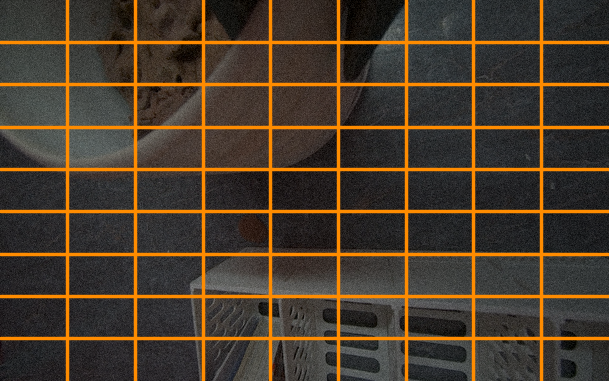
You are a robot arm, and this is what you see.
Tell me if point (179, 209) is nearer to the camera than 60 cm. yes
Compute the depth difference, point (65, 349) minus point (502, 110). 19.4 cm behind.
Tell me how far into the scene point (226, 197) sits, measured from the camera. About 26.6 cm from the camera.
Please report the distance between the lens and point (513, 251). About 18.7 cm from the camera.
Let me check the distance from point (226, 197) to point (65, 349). Looks like 43.2 cm.
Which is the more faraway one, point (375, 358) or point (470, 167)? Point (375, 358), by depth.
